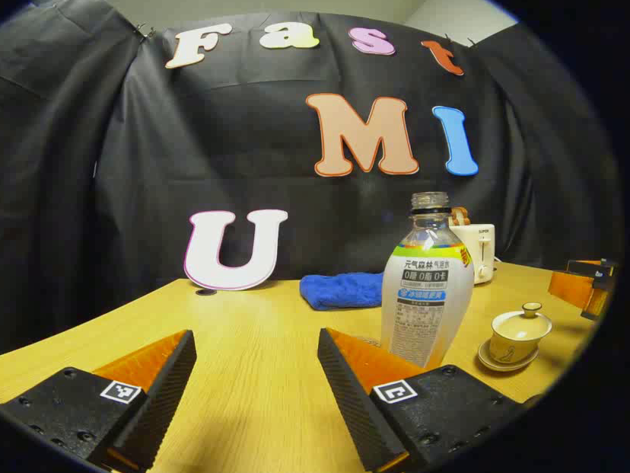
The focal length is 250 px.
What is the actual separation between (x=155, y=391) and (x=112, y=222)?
2.590ft

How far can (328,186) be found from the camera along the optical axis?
764 millimetres

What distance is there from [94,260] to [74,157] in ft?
1.34

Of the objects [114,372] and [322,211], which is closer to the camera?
[114,372]

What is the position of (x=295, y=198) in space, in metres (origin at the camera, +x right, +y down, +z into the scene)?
(-0.058, -0.134, 0.747)

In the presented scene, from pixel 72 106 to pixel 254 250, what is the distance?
844mm

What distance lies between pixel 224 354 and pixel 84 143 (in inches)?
32.45

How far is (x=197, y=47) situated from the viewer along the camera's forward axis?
62.8 centimetres

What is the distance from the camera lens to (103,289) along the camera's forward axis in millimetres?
577

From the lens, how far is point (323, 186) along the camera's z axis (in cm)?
76.2

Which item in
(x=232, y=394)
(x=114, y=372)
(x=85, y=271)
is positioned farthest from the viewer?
(x=85, y=271)

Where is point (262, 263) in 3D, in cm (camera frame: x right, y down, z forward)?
(-14.6, 8.7, 67.3)

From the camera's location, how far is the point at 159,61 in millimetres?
584

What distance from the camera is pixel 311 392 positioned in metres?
0.24

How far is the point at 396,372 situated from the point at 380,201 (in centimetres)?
74.0

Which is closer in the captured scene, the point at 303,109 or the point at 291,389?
the point at 291,389

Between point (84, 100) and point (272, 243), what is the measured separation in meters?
0.87

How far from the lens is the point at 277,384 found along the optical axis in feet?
0.83

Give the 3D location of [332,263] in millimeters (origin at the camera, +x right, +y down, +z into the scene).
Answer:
(60, 101, 789)

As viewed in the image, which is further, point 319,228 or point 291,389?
point 319,228

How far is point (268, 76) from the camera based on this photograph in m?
0.69

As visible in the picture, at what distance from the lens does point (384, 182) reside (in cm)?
77.9

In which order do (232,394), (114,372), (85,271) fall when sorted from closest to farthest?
(114,372) < (232,394) < (85,271)
